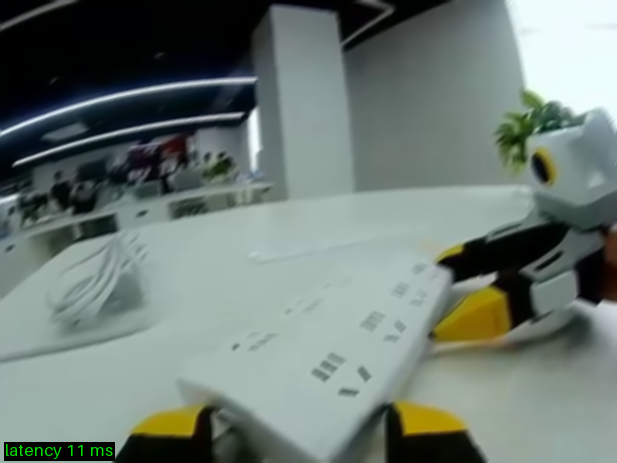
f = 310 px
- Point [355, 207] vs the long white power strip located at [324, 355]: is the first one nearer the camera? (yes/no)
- No.
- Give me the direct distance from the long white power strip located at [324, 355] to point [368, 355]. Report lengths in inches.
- About 0.8 inches.
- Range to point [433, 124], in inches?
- About 103.7 inches.
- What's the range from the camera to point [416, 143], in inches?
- About 113.9 inches.
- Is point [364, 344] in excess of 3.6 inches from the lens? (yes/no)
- Yes.
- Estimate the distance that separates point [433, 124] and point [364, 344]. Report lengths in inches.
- About 117.1 inches.
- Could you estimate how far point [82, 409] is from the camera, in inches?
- About 4.5 inches.
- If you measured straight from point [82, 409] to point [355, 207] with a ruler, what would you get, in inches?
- About 27.3 inches.
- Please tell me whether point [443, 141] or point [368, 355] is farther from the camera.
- Point [443, 141].
